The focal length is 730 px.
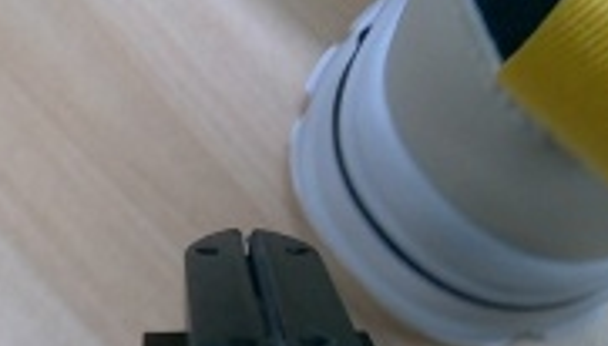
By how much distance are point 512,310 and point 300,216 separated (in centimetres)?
4.9

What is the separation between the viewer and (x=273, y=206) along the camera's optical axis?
167mm

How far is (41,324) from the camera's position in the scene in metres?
0.152

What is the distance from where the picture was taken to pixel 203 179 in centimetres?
16.6

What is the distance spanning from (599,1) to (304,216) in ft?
0.351

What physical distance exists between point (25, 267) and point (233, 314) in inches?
3.53

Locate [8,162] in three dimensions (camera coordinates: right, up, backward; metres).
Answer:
(-0.069, 0.003, -0.163)

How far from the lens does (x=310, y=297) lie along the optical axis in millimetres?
88

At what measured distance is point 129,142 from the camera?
167mm

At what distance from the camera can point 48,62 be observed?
0.171 m

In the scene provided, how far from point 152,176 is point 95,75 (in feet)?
0.095

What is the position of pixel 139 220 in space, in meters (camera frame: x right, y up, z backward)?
(-0.037, -0.011, -0.162)

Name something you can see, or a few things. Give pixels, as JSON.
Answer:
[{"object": "shoe", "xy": [555, 156]}]

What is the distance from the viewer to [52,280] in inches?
6.11

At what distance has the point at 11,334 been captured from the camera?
151 mm
